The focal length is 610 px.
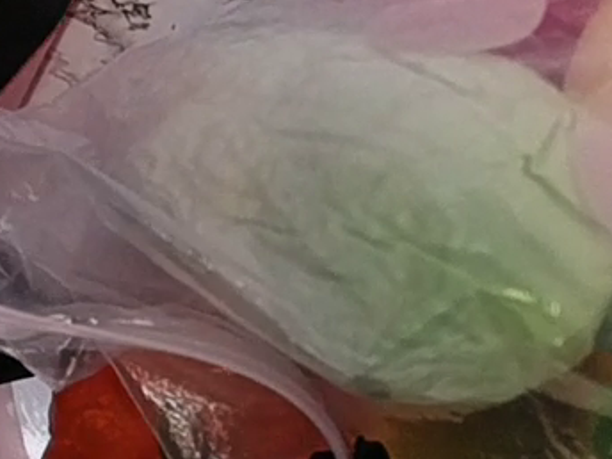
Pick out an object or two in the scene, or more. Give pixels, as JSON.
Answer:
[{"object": "zip-top bag", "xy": [486, 96]}, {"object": "whitish-green cabbage", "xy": [379, 221]}]

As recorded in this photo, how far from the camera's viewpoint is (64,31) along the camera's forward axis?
0.225m

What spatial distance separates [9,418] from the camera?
20.7 centimetres

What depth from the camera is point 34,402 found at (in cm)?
20.5

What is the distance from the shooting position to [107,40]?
0.222 meters

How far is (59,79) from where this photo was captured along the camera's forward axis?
223 millimetres
